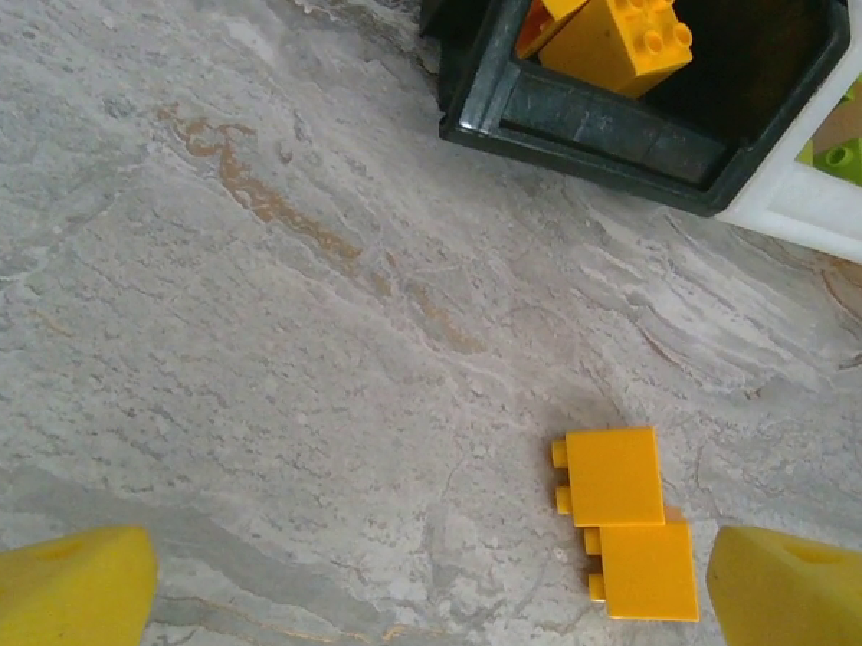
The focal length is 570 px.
The adjoining white bin at <795, 202> is on the left or the right of the end effector? Answer: Right.
I'm teleoperating. How do I nudge the gripper in its own frame to get to the orange-yellow lego at <622, 46>? Answer in cm. Answer: Right: 6.5cm, up: 8.2cm and forward: 15.0cm.
How far ahead, along the approach direction, is the green lego at <849, 161> from the gripper fingers? Answer in cm. Answer: 20.6cm.
